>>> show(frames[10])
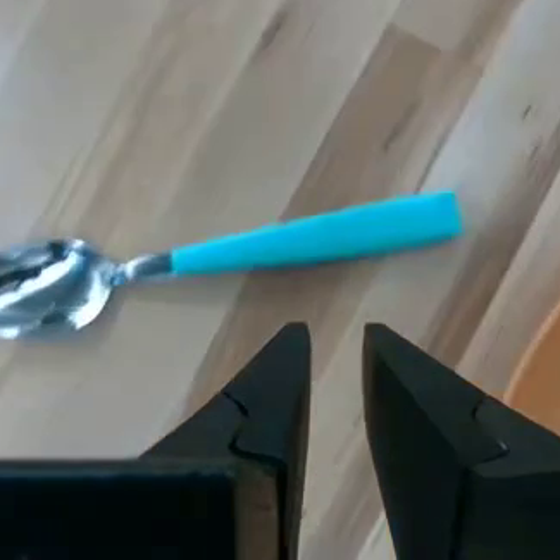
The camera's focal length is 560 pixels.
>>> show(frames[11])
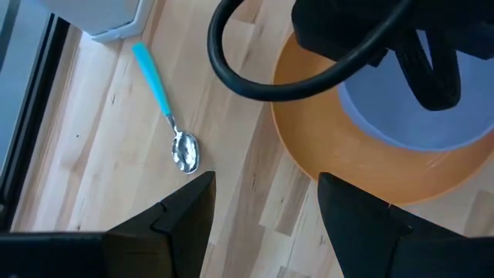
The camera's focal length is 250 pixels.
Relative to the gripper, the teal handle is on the left.
